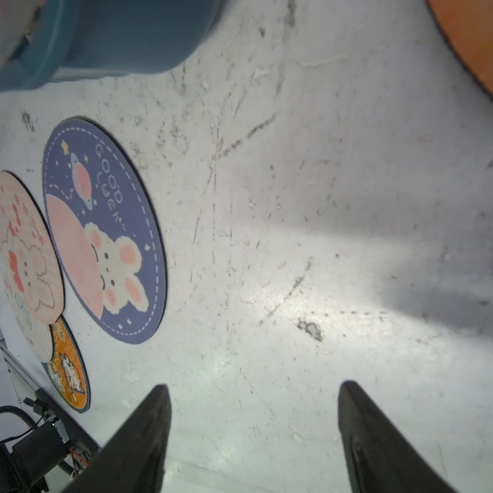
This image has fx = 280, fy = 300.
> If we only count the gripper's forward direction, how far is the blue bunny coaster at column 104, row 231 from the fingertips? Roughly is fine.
14 centimetres
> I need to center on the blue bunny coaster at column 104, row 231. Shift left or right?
left
